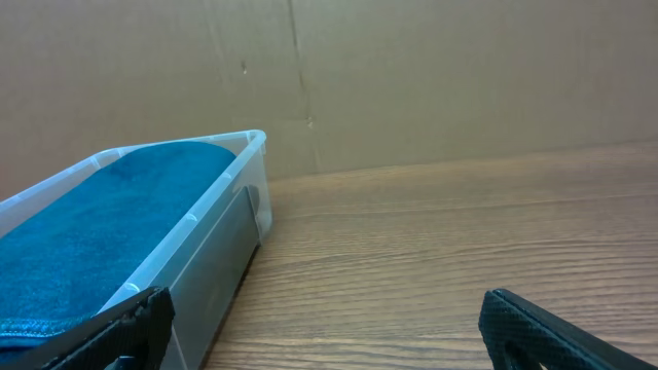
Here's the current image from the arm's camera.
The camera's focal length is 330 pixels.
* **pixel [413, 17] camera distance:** 53.3 cm
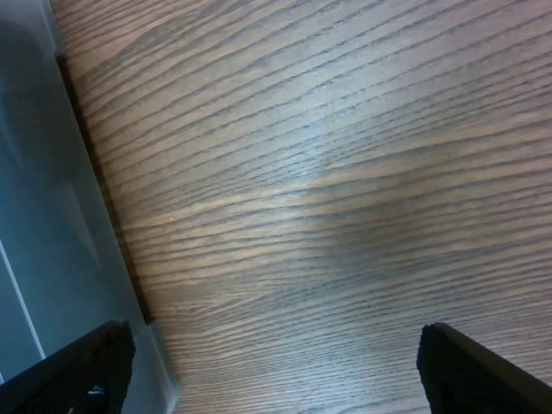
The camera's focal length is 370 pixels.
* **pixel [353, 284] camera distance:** 24.7 cm
